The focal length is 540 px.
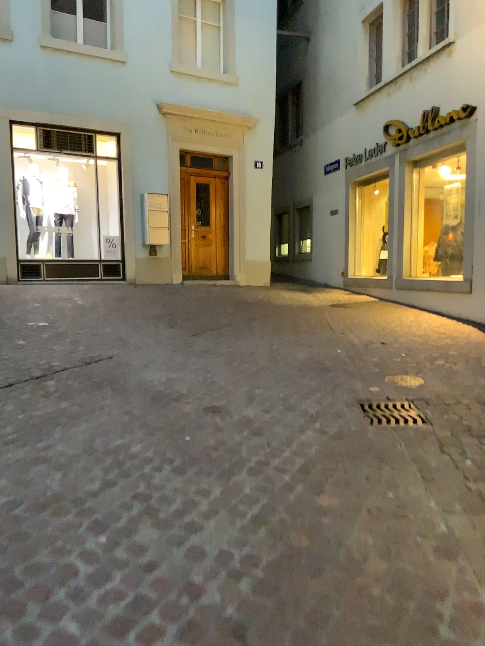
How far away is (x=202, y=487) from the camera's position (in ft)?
8.11

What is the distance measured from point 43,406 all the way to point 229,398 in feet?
4.01

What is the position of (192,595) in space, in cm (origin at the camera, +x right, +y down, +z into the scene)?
(-16, 92, 175)

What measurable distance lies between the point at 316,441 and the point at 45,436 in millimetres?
1497

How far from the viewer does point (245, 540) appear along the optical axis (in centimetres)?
206

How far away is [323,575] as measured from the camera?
1.88 meters

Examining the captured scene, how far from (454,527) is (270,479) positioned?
0.83 m

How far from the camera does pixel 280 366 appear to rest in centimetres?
476

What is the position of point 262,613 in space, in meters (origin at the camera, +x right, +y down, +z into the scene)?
(0.07, 0.94, 1.69)

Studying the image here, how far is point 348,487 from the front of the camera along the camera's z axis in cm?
253

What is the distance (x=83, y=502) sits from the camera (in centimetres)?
227

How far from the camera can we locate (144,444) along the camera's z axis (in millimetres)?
2906

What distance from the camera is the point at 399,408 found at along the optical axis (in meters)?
3.67

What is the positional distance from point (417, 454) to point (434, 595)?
1.16 m

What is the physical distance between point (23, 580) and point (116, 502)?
55 centimetres

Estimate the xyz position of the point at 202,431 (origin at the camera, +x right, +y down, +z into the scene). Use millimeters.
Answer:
(-230, 674, 3119)

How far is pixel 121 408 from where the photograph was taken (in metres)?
3.41
